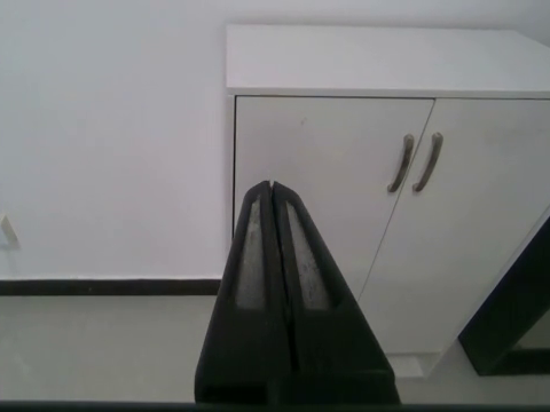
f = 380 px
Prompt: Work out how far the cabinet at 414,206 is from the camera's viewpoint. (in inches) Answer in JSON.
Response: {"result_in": 19.3}

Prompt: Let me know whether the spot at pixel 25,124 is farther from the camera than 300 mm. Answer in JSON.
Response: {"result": true}

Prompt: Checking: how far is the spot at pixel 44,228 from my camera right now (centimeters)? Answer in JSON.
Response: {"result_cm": 74.2}

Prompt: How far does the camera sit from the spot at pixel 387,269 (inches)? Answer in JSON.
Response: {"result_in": 22.5}

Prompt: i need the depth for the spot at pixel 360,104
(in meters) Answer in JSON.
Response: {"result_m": 0.386}

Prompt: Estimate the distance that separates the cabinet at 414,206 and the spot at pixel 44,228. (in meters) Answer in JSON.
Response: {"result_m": 0.705}

